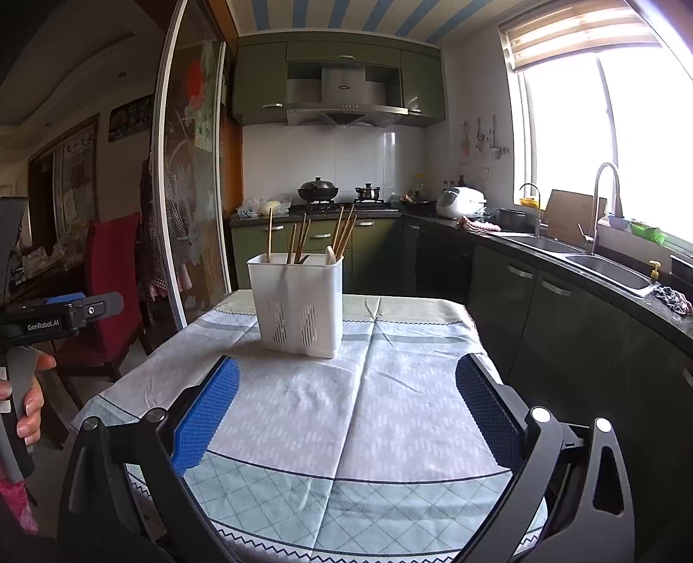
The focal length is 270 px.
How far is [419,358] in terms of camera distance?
16.32 inches

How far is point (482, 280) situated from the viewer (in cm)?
109.2

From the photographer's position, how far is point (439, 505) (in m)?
0.18

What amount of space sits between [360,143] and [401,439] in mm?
2444

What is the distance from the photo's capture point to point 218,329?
51.4 cm

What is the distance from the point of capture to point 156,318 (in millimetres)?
1866

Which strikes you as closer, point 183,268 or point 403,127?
point 183,268

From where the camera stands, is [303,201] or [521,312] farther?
[303,201]

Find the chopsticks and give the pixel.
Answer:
(345, 233)

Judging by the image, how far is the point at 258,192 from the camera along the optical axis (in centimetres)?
220.1

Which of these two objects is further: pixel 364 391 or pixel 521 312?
pixel 521 312

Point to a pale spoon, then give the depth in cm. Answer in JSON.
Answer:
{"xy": [330, 254], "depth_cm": 37.1}

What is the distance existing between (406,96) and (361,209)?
106.5cm

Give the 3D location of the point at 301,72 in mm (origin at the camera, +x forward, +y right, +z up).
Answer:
(1728, -364, 1829)

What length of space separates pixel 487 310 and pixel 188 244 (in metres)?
1.40

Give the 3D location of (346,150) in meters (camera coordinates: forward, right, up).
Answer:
(2.211, 0.023, 1.231)

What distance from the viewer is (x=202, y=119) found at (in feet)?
3.63

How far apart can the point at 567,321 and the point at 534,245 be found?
587mm

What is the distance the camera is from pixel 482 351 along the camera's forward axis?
0.41m
